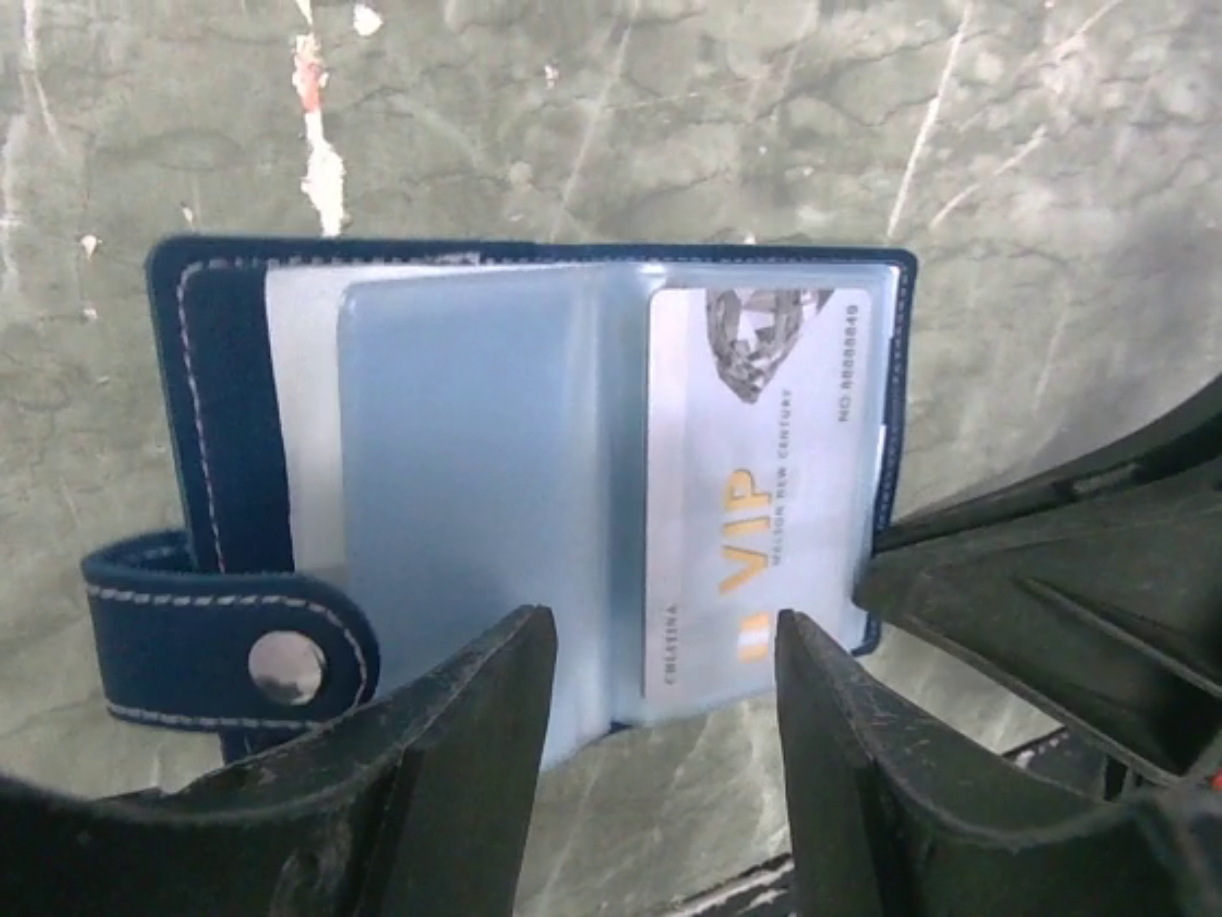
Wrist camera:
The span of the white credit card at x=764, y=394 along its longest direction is 3.5 in.
